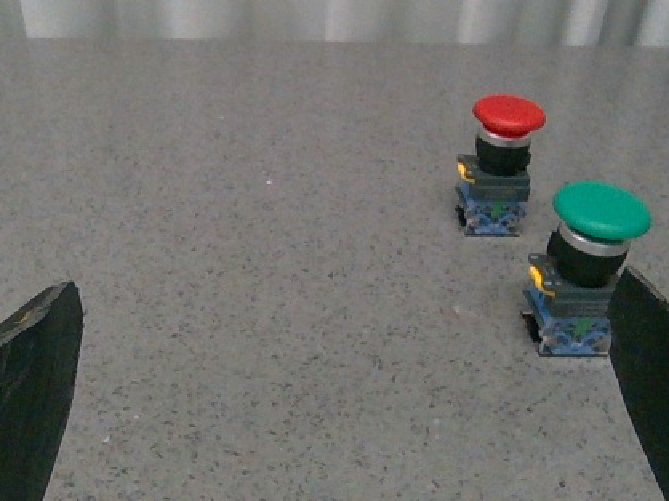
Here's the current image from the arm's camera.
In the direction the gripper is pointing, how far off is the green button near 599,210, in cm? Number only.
14.2
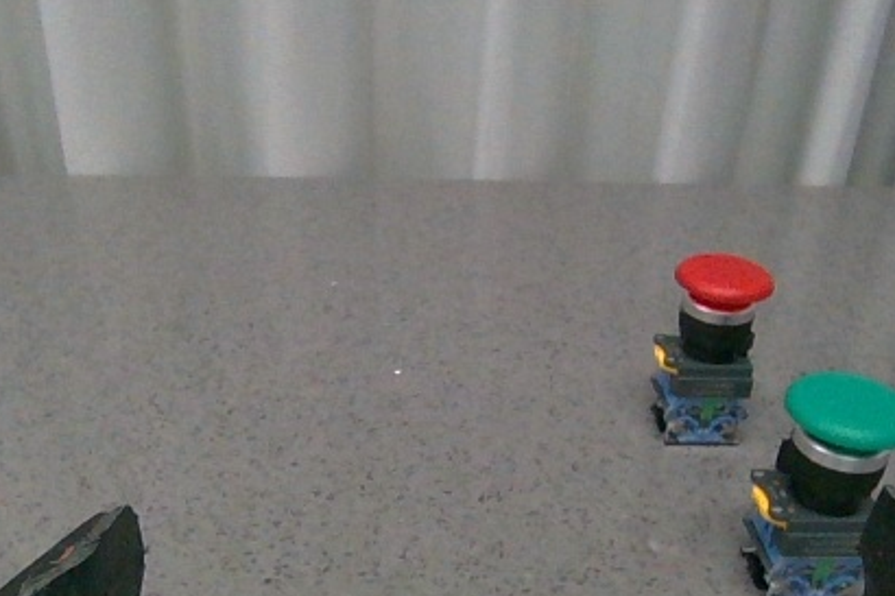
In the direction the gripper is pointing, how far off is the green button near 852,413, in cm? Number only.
14.0
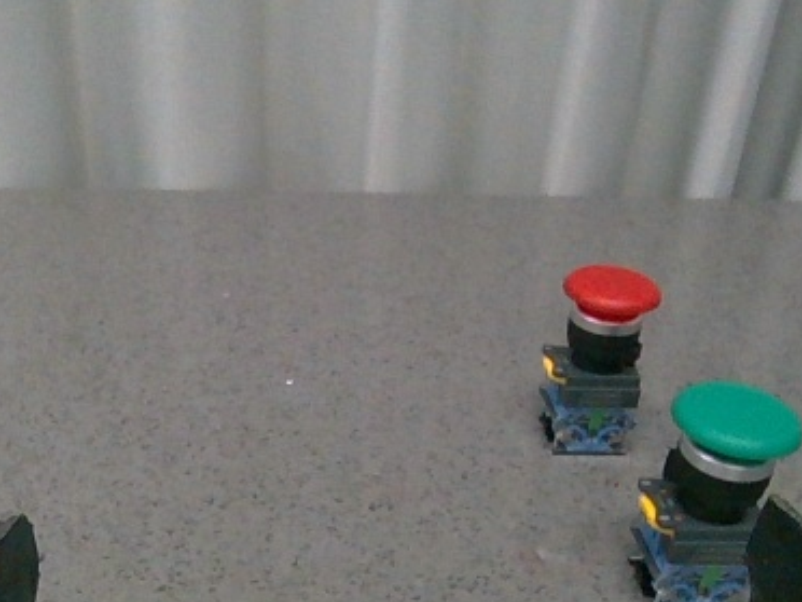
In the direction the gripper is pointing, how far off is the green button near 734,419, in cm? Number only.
14.3
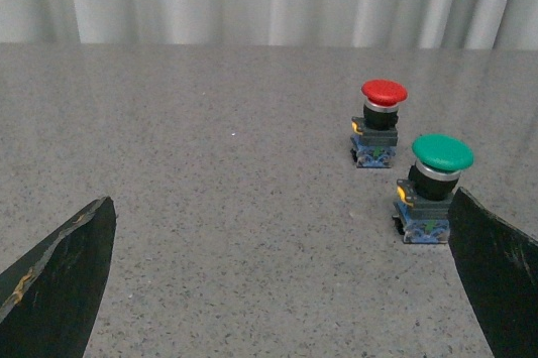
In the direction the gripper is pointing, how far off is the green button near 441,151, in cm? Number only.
14.3
